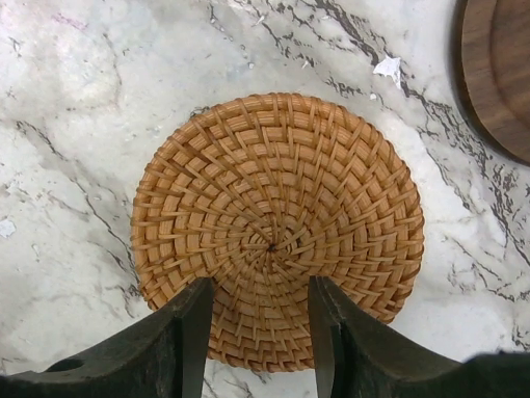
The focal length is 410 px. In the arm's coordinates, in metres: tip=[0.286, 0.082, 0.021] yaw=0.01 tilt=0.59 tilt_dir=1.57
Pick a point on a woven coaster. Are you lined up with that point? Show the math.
Woven coaster: at (276, 231)
Where the gripper would land: (259, 277)
Offset right in the image ≈ 0.007 m
Offset up in the image ≈ 0.018 m
Image right, in the arm's axes = (cos(yaw), sin(yaw)) = (cos(0.01), sin(0.01)) = (1.000, 0.010)
Image up, in the arm's axes = (-sin(yaw), cos(yaw)) = (-0.010, 1.000)
Move = offset right × image right + offset up × image up = 0.007 × (1.000, 0.010) + 0.018 × (-0.010, 1.000) = (0.007, 0.018) m
Goal = tip + move = (0.286, 0.082) + (0.007, 0.018) = (0.293, 0.100) m
Distance to move = √(0.007² + 0.018²) = 0.019 m
Lined up (within 0.02 m)? 0.019 < 0.02, so yes
